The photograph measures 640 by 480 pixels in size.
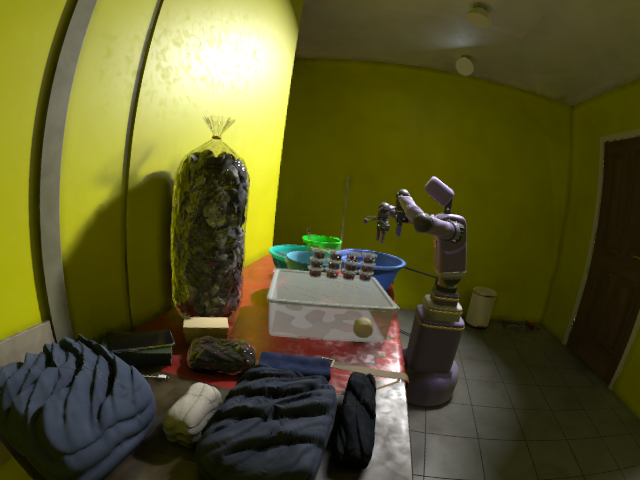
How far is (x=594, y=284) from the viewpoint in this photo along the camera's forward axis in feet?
6.15

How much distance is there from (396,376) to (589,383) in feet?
7.40

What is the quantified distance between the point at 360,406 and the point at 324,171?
262.7cm

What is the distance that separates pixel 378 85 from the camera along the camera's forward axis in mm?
2667

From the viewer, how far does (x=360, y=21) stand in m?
1.89

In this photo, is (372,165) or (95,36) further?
(372,165)

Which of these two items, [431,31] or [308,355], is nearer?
[308,355]

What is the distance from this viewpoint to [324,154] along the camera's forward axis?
287.8 centimetres

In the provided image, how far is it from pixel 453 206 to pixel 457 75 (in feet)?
4.48

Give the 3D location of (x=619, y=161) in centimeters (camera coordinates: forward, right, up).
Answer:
(158.1, 259.0, 67.9)

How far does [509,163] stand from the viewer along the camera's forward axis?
8.315ft

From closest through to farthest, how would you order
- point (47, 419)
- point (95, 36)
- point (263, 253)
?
1. point (47, 419)
2. point (95, 36)
3. point (263, 253)

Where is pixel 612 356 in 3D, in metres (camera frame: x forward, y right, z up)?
(1.422, 2.329, -0.928)

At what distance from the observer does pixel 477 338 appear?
233.3 cm

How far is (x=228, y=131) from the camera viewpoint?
1.02 metres

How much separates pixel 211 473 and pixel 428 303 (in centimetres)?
142.1

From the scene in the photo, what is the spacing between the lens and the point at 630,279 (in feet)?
4.59

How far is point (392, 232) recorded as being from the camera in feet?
9.43

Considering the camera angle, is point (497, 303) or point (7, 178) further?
point (497, 303)

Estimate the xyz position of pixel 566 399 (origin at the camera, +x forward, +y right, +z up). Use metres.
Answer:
(1.341, 1.693, -1.095)

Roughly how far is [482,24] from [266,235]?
76.47 inches

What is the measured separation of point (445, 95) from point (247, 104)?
2.29m

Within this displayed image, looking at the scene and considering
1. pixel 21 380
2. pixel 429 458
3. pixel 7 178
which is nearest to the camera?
pixel 21 380
